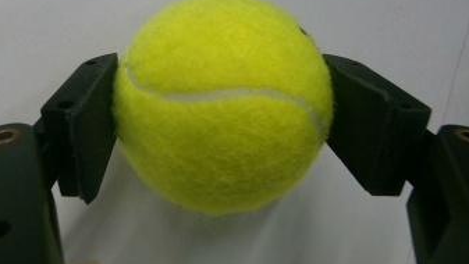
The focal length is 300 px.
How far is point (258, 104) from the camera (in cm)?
7.4
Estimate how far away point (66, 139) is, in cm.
7.4
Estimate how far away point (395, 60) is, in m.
0.17
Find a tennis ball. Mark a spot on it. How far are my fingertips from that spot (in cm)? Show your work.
Where the fingertips would meet: pixel (212, 88), depth: about 10.8 cm
Tennis ball: pixel (221, 103), depth: about 7.4 cm
Ahead = object depth - fingertip depth = 7.4 - 10.8 = -3.4 cm
Right of the fingertips: about 0.1 cm
Down from the fingertips: about 0.5 cm
Distance = sqrt(ahead^2 + right^2 + down^2) = sqrt((-3.4)^2 + 0.1^2 + 0.5^2) = 3.4 cm
